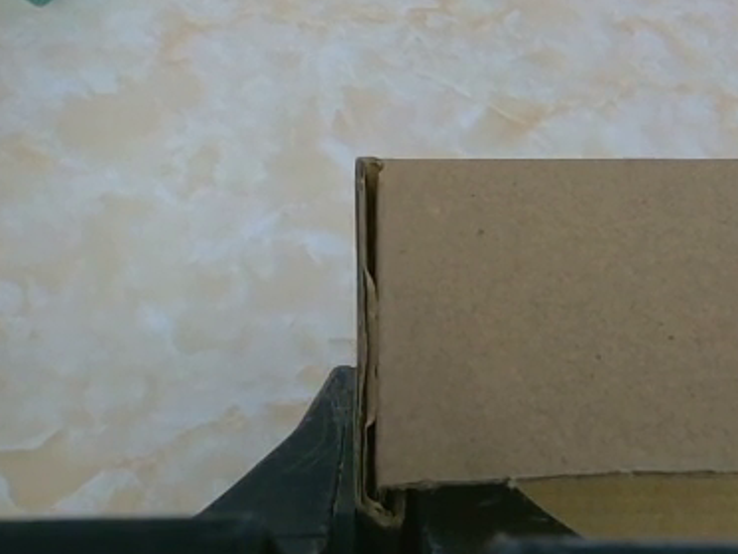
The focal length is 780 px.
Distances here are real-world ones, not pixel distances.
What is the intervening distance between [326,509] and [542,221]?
0.045 metres

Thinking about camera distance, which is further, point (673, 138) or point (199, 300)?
point (673, 138)

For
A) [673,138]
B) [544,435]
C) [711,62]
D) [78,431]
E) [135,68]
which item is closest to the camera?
[544,435]

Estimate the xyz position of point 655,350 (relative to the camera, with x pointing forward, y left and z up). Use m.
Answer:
(0.086, -0.032, -0.008)

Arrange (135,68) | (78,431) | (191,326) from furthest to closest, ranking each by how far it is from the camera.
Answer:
1. (135,68)
2. (191,326)
3. (78,431)

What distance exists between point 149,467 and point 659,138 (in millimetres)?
356

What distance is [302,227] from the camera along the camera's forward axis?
0.389 meters

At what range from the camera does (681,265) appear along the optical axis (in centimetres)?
9.4

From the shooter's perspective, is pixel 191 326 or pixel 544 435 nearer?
pixel 544 435

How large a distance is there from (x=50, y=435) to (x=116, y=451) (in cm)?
2.7

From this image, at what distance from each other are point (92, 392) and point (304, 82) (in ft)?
0.678

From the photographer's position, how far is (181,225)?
374 mm

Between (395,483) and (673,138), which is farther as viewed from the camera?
(673,138)

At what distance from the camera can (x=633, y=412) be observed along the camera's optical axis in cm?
8.1

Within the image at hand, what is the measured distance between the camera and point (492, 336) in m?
0.089

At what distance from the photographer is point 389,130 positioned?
43.2 cm

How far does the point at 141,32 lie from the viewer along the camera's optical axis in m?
0.424

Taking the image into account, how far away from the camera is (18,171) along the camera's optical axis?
1.205 ft

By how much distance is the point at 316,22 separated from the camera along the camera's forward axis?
45.8 centimetres

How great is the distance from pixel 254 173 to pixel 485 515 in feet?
1.097

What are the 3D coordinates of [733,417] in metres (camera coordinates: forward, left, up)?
(0.080, -0.038, -0.015)

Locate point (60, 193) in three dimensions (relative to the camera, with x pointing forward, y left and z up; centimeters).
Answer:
(36.7, 14.6, 3.9)

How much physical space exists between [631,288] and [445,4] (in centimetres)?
43.7
